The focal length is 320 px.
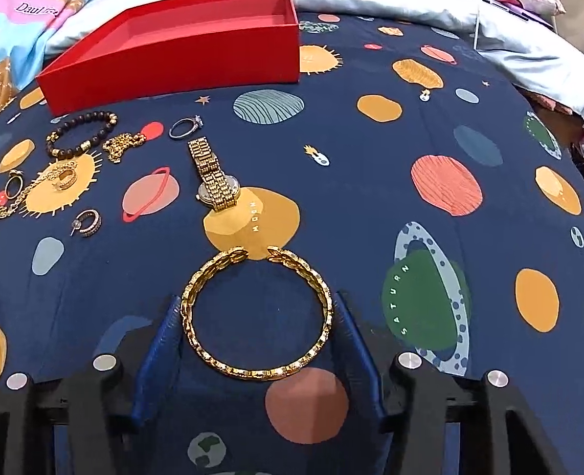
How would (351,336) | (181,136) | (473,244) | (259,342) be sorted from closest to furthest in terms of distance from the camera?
1. (351,336)
2. (259,342)
3. (473,244)
4. (181,136)

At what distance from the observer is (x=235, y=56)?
8.22 inches

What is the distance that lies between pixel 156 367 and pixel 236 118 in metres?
0.174

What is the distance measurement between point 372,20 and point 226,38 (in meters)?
0.291

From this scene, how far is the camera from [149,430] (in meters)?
0.096

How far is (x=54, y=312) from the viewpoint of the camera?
0.120 meters

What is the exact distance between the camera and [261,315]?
127 mm

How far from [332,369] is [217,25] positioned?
427 millimetres

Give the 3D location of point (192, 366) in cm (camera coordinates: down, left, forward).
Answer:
(5.1, 3.8, 11.3)

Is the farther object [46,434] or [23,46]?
[23,46]

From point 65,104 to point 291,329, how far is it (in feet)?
0.915

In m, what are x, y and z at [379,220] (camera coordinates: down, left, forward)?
(-0.008, -0.043, 0.153)

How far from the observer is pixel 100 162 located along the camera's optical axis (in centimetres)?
18.7

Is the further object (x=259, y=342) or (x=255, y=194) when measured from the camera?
(x=255, y=194)

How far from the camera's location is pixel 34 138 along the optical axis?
0.212m

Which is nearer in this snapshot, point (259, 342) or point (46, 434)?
point (46, 434)

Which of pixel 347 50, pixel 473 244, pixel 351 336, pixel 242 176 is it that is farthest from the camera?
pixel 347 50

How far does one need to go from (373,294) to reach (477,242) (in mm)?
67

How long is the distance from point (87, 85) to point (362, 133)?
0.230 metres

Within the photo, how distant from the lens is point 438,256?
0.140 metres

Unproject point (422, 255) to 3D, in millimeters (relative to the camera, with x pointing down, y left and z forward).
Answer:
(9, -61, 140)

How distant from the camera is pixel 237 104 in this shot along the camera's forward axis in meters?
0.211

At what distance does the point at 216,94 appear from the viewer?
0.728 feet
